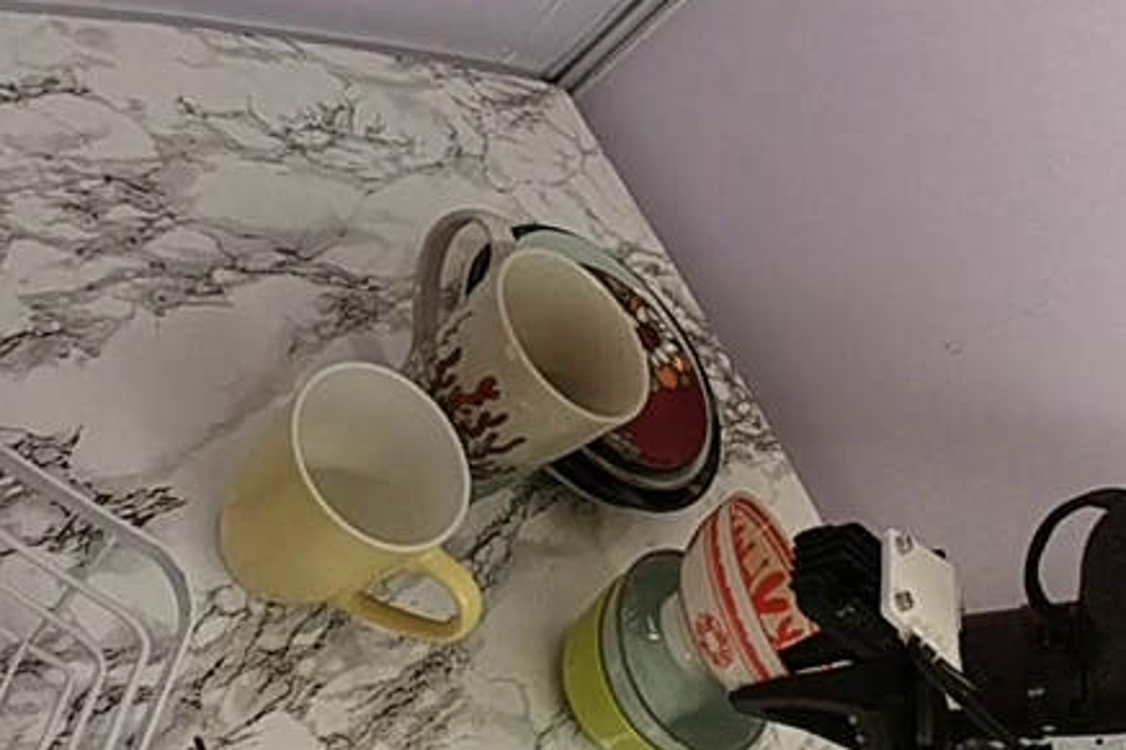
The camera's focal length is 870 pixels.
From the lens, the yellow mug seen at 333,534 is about 0.301 m away.
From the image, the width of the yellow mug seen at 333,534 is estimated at 0.088 m.
